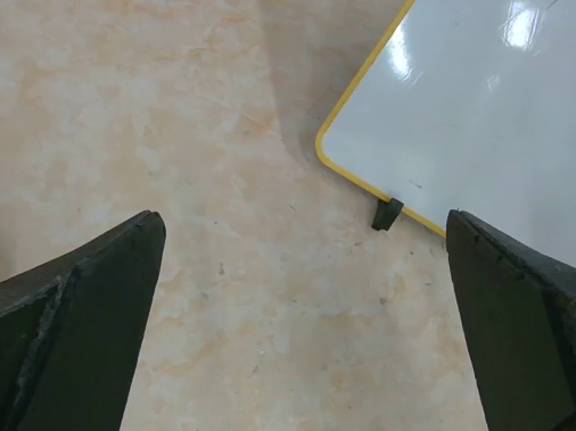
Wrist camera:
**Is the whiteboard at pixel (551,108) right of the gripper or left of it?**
right

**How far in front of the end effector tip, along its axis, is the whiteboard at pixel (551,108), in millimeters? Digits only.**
235

